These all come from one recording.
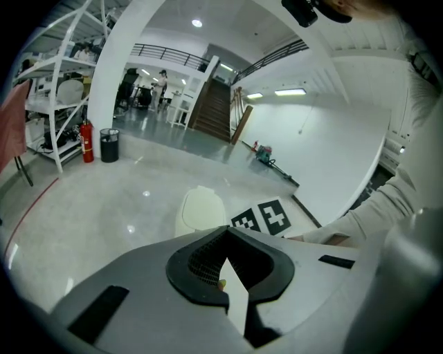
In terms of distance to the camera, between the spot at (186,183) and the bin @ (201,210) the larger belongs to the spot at (186,183).
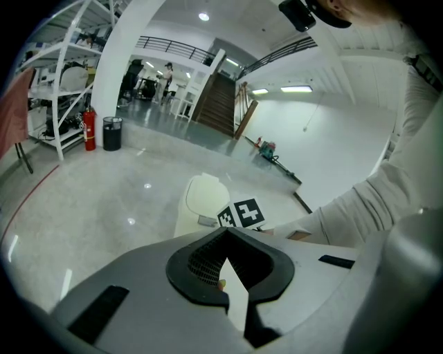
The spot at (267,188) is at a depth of 1.866 meters.
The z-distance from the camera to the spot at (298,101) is 2.544 meters.
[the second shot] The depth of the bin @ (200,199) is 0.403 meters.
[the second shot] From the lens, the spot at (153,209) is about 0.638 meters away.
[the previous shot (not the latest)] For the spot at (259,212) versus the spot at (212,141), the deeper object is the spot at (212,141).
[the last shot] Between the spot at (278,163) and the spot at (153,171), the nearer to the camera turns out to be the spot at (153,171).
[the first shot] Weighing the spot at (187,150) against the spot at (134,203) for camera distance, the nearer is the spot at (134,203).
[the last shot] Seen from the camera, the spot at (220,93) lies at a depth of 3.763 meters.
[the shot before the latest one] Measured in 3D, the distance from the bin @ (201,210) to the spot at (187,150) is 1.036 meters.
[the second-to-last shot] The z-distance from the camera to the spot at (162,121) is 2.087 meters.
